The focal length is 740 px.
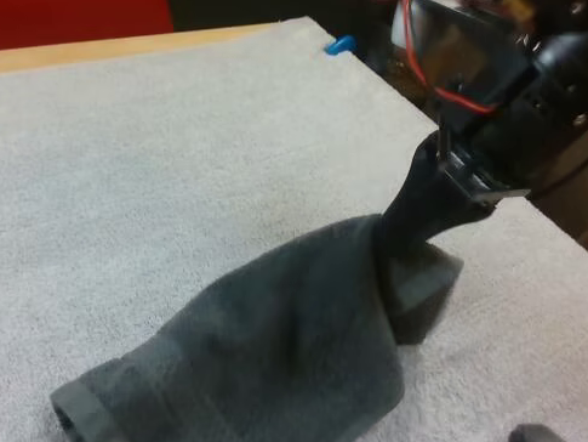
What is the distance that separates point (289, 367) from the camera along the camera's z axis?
0.359m

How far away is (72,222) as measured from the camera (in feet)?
1.305

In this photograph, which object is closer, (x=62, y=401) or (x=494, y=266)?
(x=62, y=401)

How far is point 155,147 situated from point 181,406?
185mm

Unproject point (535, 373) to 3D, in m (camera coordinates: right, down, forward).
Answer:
(0.131, 0.083, 0.407)

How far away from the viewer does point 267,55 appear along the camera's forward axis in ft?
1.877

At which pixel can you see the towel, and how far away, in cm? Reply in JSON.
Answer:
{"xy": [270, 381], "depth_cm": 35.2}

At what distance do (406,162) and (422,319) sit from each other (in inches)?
6.24

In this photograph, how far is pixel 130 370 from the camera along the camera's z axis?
1.106ft

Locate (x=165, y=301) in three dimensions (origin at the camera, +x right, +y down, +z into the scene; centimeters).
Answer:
(-6.6, 4.1, 37.8)

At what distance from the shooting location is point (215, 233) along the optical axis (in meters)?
0.420

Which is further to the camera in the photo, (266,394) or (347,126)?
(347,126)

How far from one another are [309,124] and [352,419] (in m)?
0.234

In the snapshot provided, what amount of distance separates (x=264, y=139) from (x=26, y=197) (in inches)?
6.40

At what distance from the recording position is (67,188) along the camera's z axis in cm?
41.4

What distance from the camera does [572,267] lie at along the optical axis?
48.3cm

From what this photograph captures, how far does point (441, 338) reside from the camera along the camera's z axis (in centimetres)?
40.9
